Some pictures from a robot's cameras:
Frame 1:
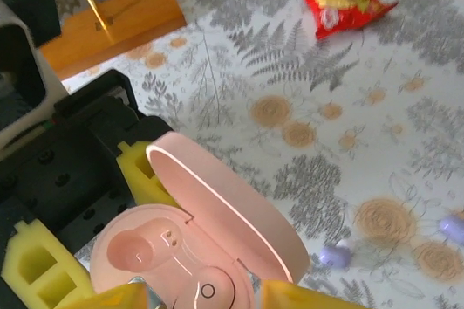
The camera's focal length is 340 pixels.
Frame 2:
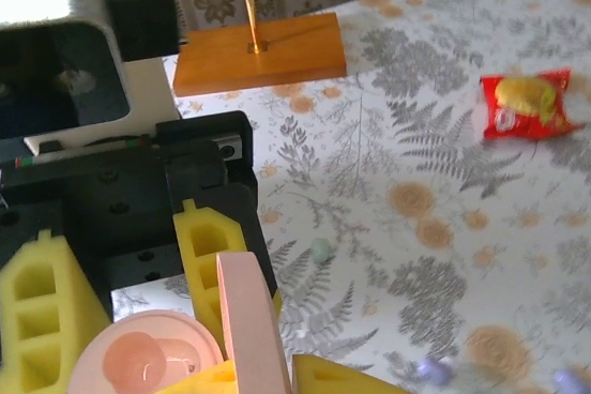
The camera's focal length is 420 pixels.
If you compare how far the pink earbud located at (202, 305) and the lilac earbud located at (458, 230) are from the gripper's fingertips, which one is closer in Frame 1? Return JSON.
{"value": "pink earbud"}
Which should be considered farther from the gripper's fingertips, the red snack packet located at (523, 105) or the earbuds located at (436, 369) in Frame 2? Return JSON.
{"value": "red snack packet"}
